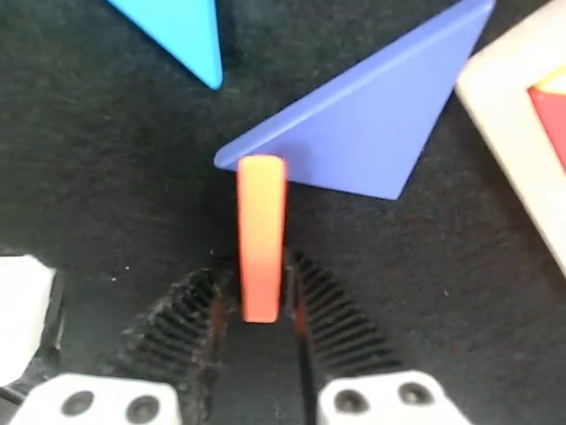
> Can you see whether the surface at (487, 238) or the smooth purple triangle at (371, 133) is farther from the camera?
the surface at (487, 238)
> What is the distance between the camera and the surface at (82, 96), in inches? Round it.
4 inches
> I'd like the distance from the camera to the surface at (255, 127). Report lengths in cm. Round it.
10 centimetres
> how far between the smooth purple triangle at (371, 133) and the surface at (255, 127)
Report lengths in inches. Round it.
1 inch
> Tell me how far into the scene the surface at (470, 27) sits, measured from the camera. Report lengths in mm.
79 millimetres
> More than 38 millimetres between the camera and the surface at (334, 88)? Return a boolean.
true
